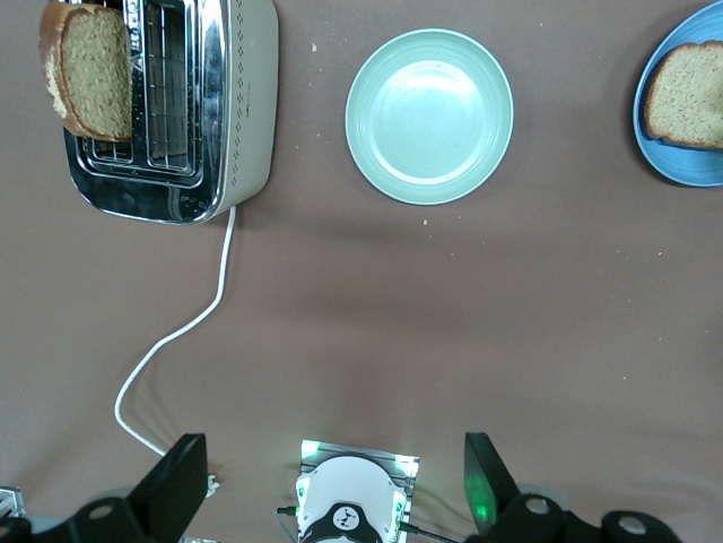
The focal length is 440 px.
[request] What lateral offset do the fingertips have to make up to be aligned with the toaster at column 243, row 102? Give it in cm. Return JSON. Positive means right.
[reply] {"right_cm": -10.7}
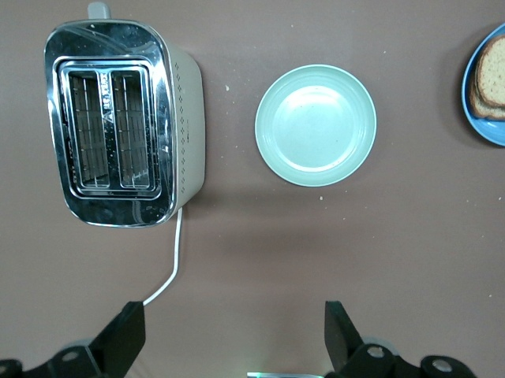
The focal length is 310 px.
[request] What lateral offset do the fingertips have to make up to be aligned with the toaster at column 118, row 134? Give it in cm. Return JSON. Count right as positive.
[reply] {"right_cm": -15.7}
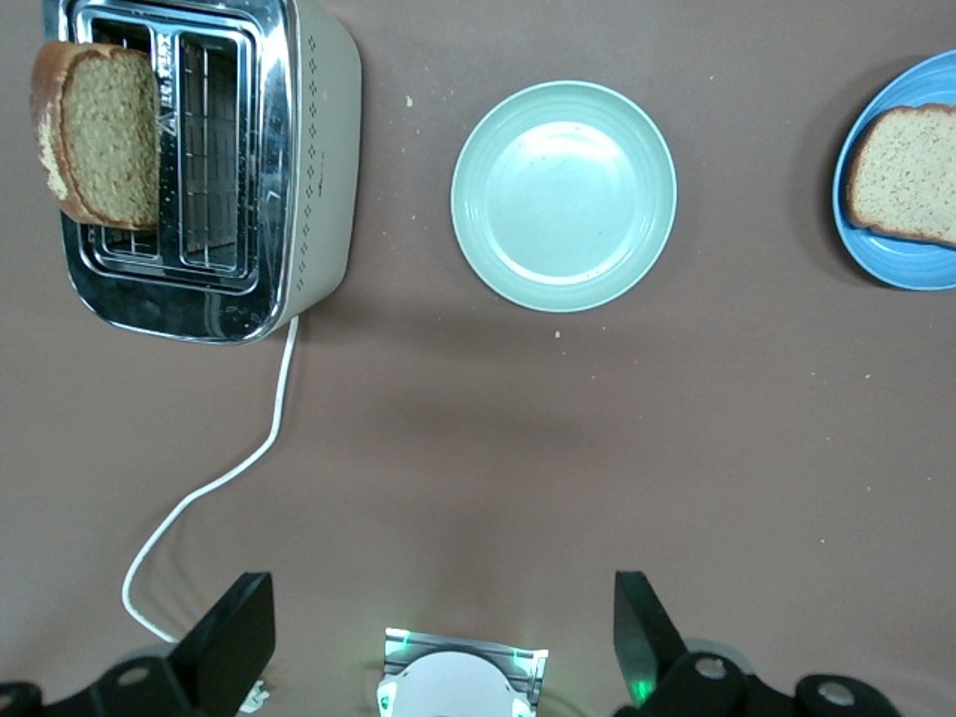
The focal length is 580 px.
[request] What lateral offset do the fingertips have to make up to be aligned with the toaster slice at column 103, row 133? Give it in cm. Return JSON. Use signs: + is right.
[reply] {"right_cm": -21.4}
